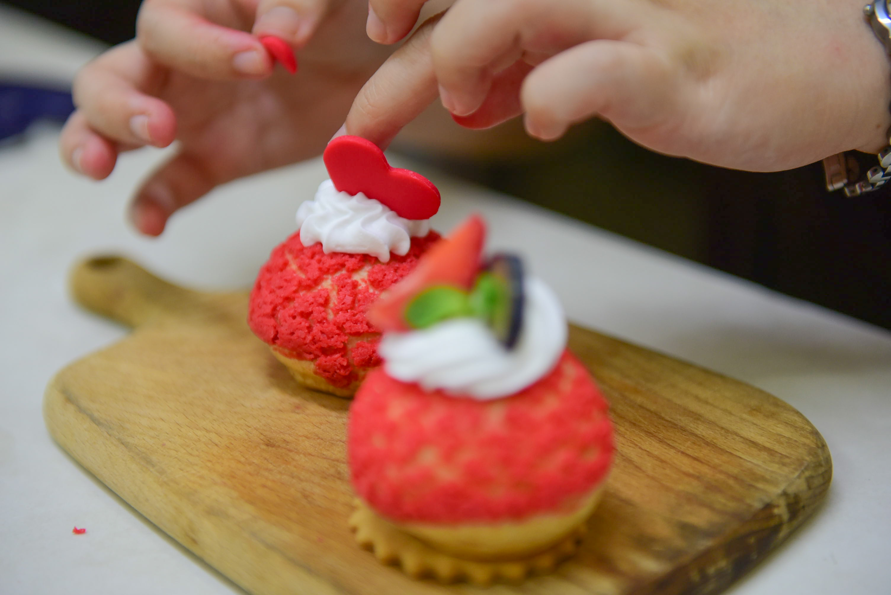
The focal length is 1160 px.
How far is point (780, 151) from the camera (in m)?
0.329
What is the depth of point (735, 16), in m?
0.320
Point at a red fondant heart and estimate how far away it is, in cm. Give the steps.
Location: (379, 178)
Edge pixels: (325, 149), (437, 210)
Size in the image = √((437 − 325)² + (210 − 149)²) = 128 px
True size ≈ 3.8 cm
Distance = focal length × true size ÷ size in the image = 1160 × 3.8 ÷ 128 = 34.4 cm
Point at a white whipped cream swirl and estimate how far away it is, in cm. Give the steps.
Location: (479, 350)
Edge pixels: (386, 369), (567, 332)
Size in the image = √((567 − 386)² + (369 − 332)²) = 185 px
True size ≈ 4.3 cm
Distance = focal length × true size ÷ size in the image = 1160 × 4.3 ÷ 185 = 27.0 cm
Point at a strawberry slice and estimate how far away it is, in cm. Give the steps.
Location: (434, 273)
Edge pixels: (374, 324), (485, 230)
Size in the image = √((485 − 374)² + (324 − 230)²) = 145 px
True size ≈ 3.4 cm
Distance = focal length × true size ÷ size in the image = 1160 × 3.4 ÷ 145 = 27.2 cm
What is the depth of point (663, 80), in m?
0.300
